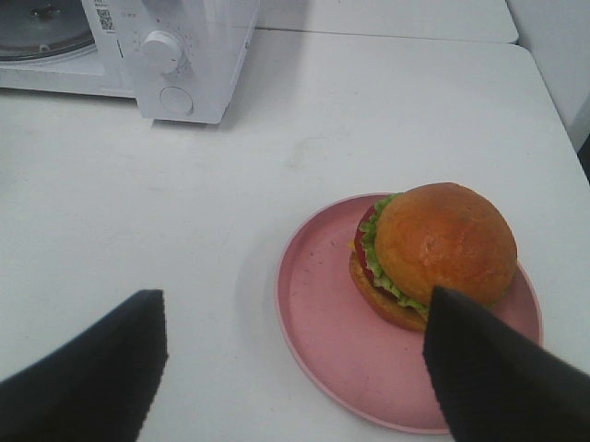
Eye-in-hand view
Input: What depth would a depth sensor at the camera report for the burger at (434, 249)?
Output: 12.4 inches
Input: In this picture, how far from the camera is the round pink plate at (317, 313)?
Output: 14.9 inches
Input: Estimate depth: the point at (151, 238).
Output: 17.2 inches
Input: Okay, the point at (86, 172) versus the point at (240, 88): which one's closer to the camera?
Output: The point at (86, 172)
